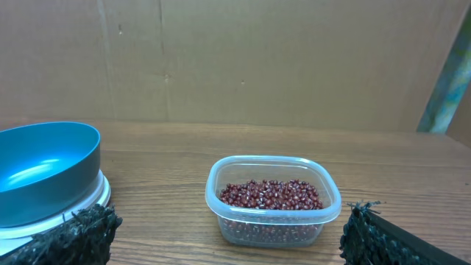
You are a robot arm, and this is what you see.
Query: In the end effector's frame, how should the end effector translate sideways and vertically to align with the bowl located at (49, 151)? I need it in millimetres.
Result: 286 millimetres to the left, 108 millimetres down
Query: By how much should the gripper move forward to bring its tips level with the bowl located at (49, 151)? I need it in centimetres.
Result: about 24.5 centimetres
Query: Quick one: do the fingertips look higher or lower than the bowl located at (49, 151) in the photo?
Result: lower
